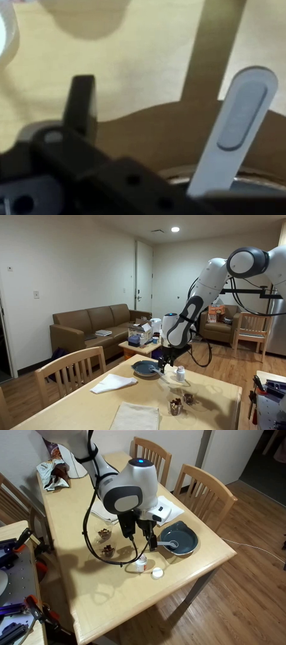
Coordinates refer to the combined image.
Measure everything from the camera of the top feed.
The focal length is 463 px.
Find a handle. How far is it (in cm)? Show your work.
Location: (237, 121)
Edge pixels: (214, 125), (252, 142)
Apparent size = √((252 - 214)² + (142 - 125)²) = 42 px
Real size ≈ 1.9 cm
Distance from the camera = focal length · real size / apparent size = 463 · 1.9 / 42 = 20.9 cm
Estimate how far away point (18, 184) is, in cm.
11.1
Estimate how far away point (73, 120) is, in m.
0.126
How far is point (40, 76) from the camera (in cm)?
24.9
